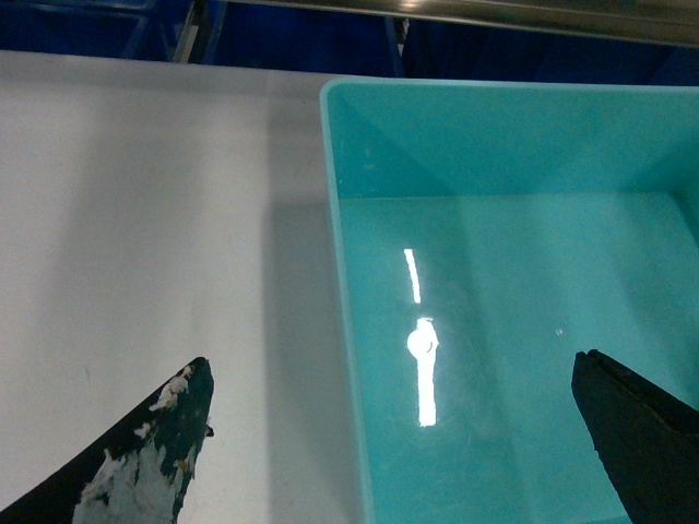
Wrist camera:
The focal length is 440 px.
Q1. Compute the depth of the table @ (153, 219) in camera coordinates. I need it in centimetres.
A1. 29.2 centimetres.

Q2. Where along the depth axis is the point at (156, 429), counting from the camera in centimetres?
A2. 7.6 centimetres.

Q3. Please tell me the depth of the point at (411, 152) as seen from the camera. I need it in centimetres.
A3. 27.8 centimetres.

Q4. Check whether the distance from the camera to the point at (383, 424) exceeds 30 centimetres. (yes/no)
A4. No.

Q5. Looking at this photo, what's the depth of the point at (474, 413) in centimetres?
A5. 26.1 centimetres.

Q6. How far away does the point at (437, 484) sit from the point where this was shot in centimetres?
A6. 24.1 centimetres.

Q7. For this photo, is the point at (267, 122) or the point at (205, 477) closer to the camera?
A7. The point at (205, 477).

